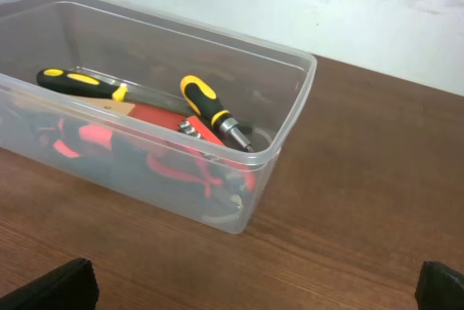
Is the handle at x=67, y=82 left or right of the gripper, and by how much in inches? Round it. 8 in to the left.
How far ahead of the fingertips, along the gripper's axis, is the handle at x=67, y=82 in inches? Round it. 12 in.
